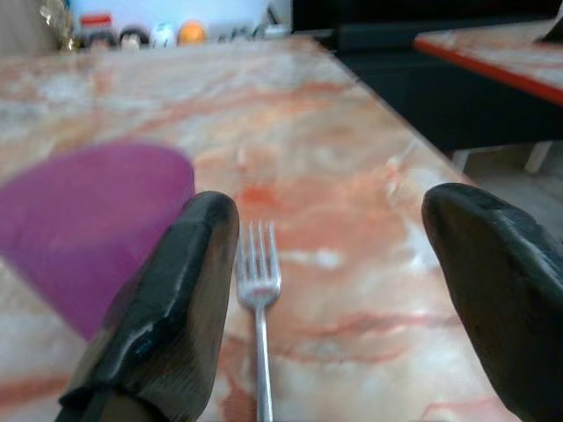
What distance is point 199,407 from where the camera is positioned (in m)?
0.067

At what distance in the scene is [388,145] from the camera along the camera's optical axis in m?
0.312

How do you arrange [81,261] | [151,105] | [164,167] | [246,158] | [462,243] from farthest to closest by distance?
[151,105], [246,158], [164,167], [81,261], [462,243]

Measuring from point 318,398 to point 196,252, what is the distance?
0.102 m

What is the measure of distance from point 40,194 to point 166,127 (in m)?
0.252

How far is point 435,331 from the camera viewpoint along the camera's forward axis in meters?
0.158

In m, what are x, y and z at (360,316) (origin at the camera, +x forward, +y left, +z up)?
(0.166, -0.038, -0.053)

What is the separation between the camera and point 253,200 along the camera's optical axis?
0.820ft

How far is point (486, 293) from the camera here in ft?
0.235

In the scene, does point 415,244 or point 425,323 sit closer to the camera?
point 425,323

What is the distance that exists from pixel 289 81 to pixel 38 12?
3.620ft

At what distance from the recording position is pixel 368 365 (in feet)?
0.479

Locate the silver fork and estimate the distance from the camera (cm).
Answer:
(257,304), 17.2 cm

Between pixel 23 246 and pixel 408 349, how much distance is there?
0.151 m

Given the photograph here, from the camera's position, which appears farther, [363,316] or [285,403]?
[363,316]

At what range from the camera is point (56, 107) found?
43.8cm

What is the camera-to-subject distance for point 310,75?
0.507m

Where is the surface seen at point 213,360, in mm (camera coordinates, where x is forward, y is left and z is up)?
(73, 14, -32)
